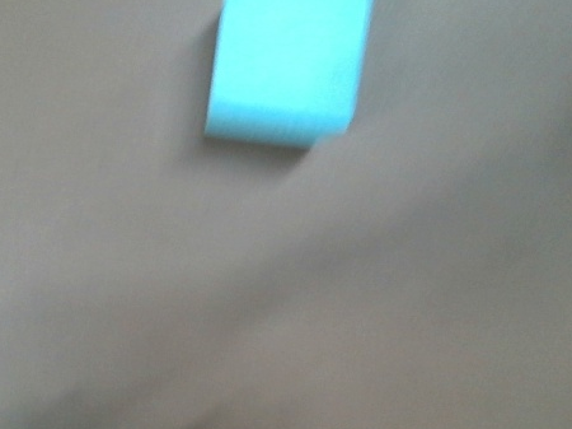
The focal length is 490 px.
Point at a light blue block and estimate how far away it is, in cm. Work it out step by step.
Location: (296, 12)
Opposite edges: (217, 39), (362, 60)
Span in pixels = sqrt((362 - 217)**2 + (60 - 39)**2) = 147 px
Actual span ~ 5.9 cm
Distance from the camera = focal length * actual span / span in pixels = 490 * 5.9 / 147 = 19.7 cm
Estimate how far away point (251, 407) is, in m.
0.275
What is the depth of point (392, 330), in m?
0.274
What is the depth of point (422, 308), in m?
0.273
